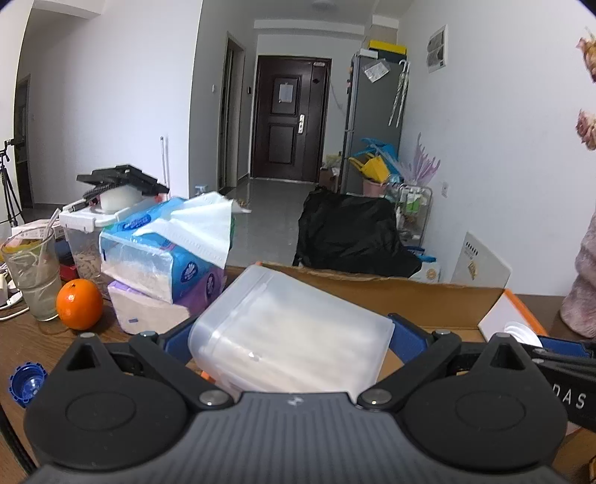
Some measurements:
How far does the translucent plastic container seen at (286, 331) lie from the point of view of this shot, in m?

It's about 0.114 m away.

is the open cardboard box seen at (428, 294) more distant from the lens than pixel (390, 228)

No.

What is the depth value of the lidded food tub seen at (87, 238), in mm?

It's 271 mm away.

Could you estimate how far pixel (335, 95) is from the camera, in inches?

I'd say 154.5 in.

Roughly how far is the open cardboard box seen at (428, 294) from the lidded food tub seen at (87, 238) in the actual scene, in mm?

Roughly 423 mm.

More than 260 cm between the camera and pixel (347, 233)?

No.

